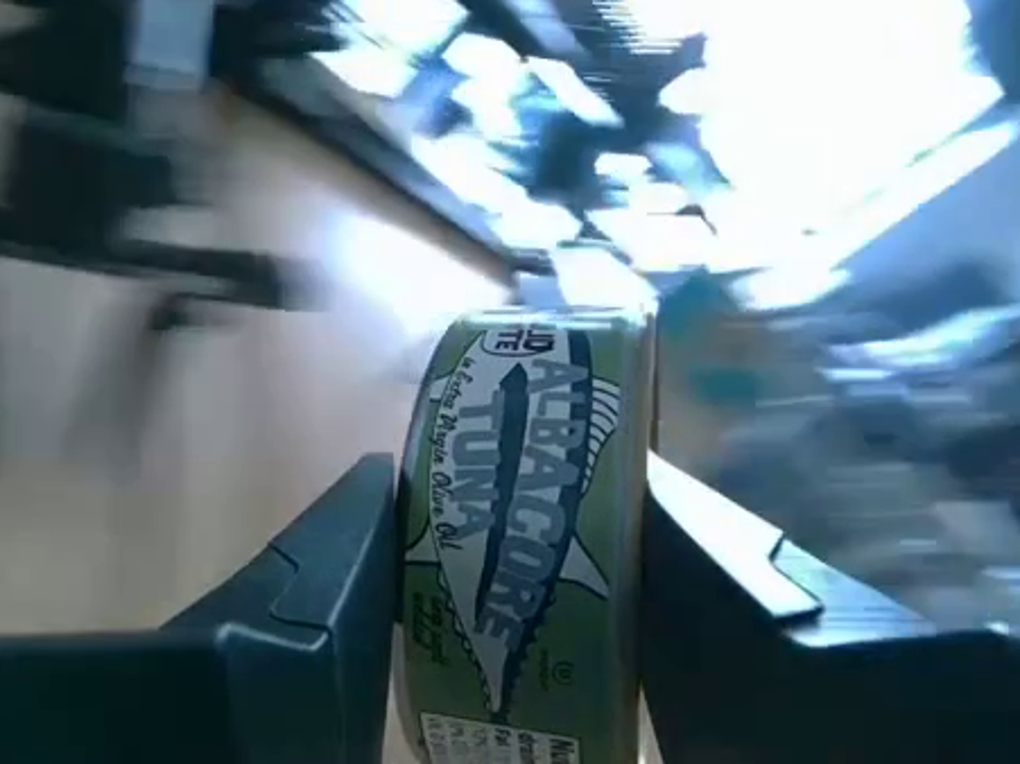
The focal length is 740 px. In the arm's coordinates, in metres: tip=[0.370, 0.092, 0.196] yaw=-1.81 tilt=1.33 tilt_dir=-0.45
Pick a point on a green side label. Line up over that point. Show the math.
Green side label: pixel (498, 609)
Where the gripper would land: below the picture
Error right in the picture ≈ -0.010 m
Error up in the picture ≈ -0.027 m (measured parallel to the ground, though from here the point appears above the landing spot)
Picture right, in the arm's axes = (cos(yaw), sin(yaw)) = (cos(-1.81), sin(-1.81)) = (-0.237, -0.972)
Picture up, in the arm's axes = (-sin(yaw), cos(yaw)) = (0.972, -0.237)
Move = error right × picture right + error up × picture up = -0.010 × (-0.237, -0.972) + (-0.027) × (0.972, -0.237) = (-0.024, 0.016) m
New position = tip + move = (0.370, 0.092) + (-0.024, 0.016) = (0.346, 0.108) m
Distance to move = √((-0.024)² + 0.016²) = 0.029 m
Lined up before the move (within 0.02 m)? 0.029 ≥ 0.02, so no
